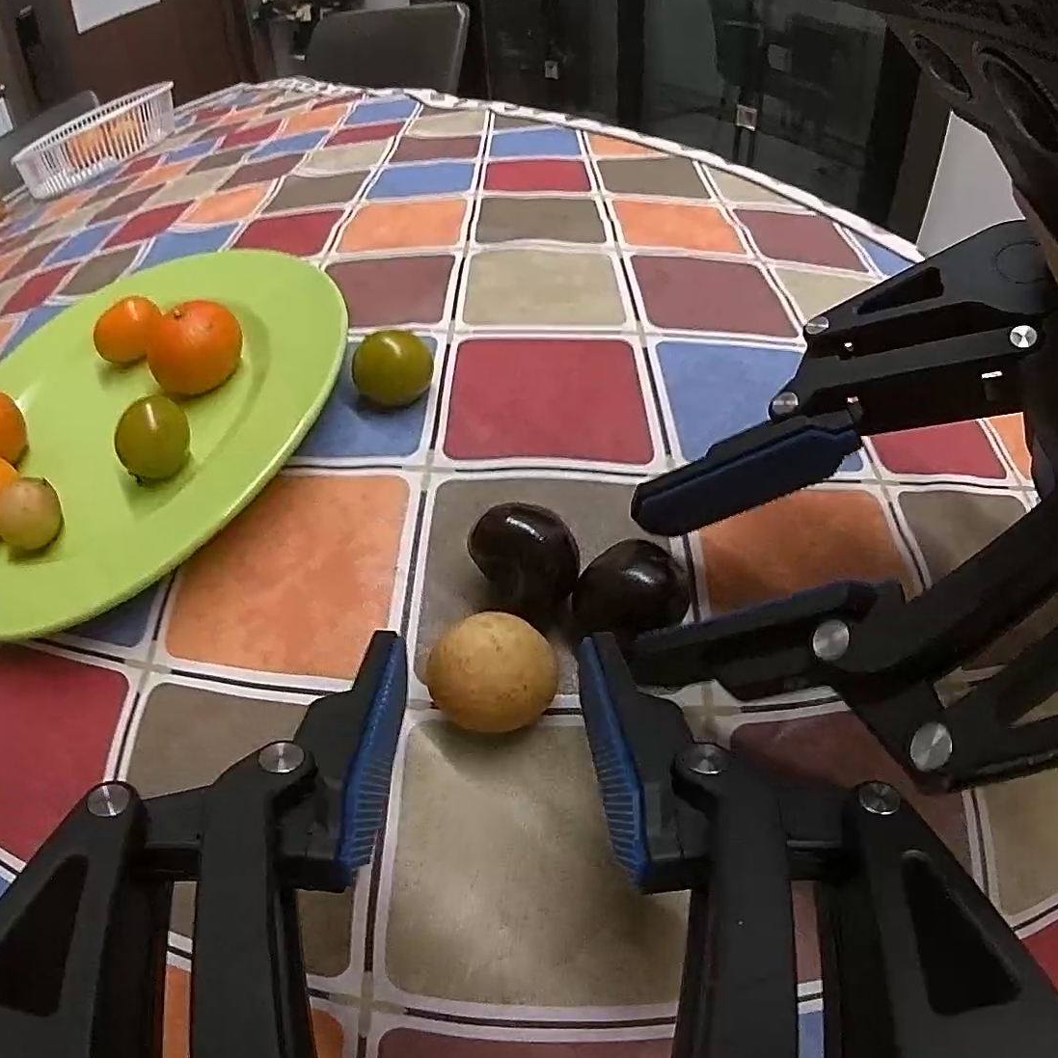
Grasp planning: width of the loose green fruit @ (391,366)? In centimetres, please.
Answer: 2.9 cm
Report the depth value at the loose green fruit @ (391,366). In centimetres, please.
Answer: 19.4 cm
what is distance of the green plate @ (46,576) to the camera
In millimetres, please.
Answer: 151 mm
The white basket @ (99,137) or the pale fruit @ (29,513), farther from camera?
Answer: the white basket
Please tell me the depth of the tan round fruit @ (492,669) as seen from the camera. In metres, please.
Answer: 0.119 m
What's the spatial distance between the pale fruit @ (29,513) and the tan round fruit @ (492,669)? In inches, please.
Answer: 6.4 in
